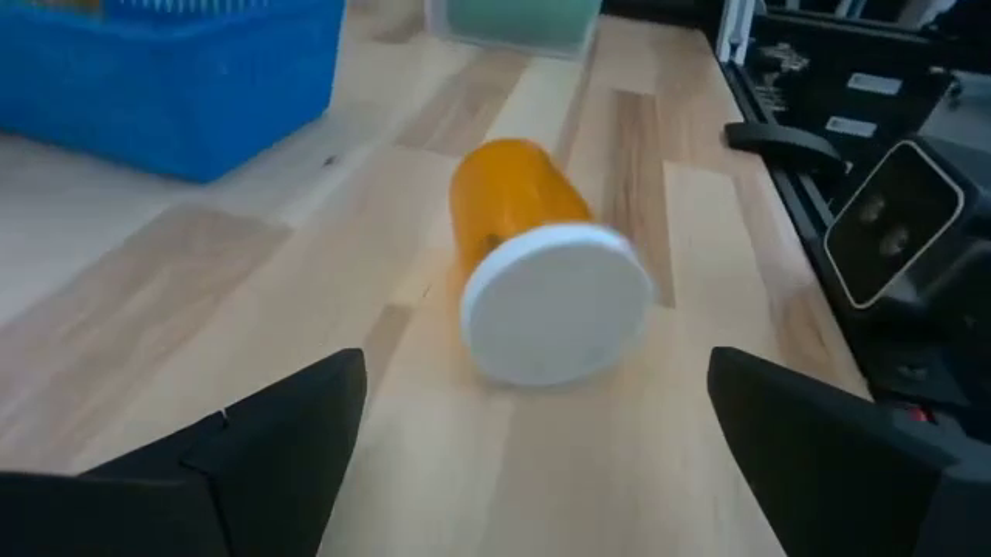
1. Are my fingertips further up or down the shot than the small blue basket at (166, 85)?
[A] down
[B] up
[A]
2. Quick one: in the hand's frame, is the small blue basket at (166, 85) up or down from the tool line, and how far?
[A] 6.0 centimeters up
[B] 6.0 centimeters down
[A]
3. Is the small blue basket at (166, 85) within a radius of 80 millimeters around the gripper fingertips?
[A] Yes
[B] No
[B]
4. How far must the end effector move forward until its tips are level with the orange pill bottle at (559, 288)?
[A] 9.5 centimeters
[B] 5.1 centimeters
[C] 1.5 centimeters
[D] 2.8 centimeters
[C]
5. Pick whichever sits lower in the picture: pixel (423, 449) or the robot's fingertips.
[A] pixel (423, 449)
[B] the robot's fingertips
[A]
